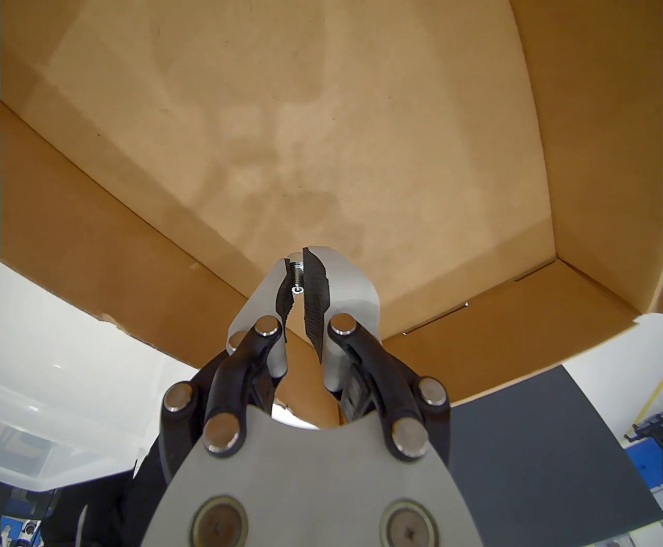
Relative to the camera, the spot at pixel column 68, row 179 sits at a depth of 11.4 cm.
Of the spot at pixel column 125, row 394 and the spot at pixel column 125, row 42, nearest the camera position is the spot at pixel column 125, row 42.
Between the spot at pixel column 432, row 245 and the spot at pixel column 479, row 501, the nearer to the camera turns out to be the spot at pixel column 432, row 245.
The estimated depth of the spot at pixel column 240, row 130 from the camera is 11.8 cm.
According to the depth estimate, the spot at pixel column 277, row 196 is 13.9 cm from the camera.
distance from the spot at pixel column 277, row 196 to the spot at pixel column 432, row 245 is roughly 10.4 cm
